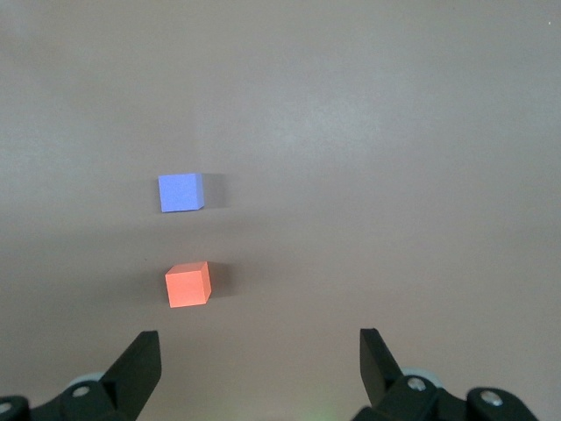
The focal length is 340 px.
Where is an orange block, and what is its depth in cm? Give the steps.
Location: (188, 284)
Opposite edges: (185, 263), (191, 306)
Span in the image = sqrt((191 - 185)^2 + (306 - 263)^2) = 43 px
Physical span: about 7.7 cm
Distance from the camera = focal length * physical span / span in the image = 340 * 7.7 / 43 = 60.9 cm
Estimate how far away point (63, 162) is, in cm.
60.5
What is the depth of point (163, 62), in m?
0.589
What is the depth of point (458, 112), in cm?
62.2
